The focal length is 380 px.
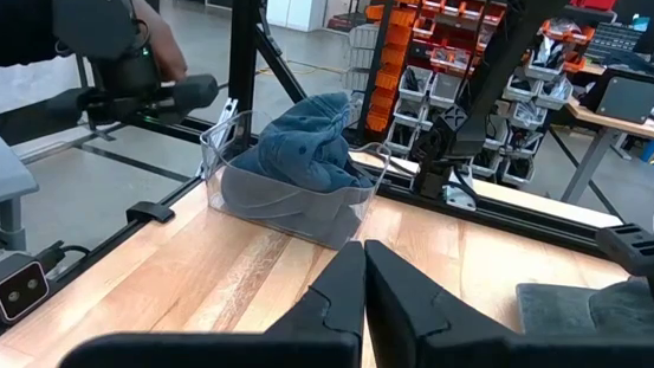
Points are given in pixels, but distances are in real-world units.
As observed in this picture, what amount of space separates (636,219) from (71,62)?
3.869 meters

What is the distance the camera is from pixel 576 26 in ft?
6.064

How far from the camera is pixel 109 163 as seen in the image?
229.1 centimetres

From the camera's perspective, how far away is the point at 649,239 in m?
0.355

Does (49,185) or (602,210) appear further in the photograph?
(602,210)

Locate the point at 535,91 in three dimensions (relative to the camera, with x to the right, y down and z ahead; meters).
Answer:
(1.049, -0.464, 1.925)

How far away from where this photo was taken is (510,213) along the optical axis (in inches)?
26.61

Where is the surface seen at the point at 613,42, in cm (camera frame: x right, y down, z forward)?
(257.5, -127.6, 344.0)

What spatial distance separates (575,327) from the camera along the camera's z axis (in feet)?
1.347

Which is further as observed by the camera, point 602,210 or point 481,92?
point 602,210

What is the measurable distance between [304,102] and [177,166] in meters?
2.101

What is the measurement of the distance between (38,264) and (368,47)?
2.538m

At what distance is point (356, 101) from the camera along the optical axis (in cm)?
288.5

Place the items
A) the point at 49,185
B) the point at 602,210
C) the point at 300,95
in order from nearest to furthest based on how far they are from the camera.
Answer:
the point at 300,95, the point at 49,185, the point at 602,210

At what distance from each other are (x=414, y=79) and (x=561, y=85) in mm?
750

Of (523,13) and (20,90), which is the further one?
(20,90)

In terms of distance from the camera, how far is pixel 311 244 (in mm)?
529

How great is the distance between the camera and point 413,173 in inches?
29.00

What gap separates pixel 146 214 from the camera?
51.7 centimetres

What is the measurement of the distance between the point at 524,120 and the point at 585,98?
322 mm

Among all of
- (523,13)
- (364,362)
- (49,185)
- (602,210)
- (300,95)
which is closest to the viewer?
(364,362)

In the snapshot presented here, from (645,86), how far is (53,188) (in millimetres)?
2993

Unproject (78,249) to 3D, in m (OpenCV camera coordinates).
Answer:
(-0.285, 0.075, 0.428)
